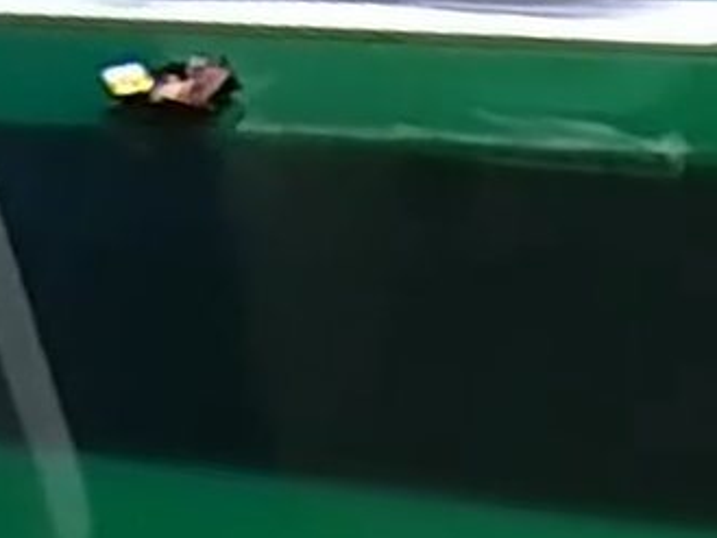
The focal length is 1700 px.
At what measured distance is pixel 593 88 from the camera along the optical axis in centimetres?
82.0

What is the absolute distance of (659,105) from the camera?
0.815 m

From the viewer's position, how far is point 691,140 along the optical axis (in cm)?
81.5

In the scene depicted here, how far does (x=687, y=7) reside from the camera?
762mm

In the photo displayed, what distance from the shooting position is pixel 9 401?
102.9 centimetres

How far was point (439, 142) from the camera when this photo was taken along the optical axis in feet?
2.695

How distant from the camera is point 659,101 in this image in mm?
813

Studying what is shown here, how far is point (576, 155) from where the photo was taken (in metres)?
0.820

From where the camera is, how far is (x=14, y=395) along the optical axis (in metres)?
1.028
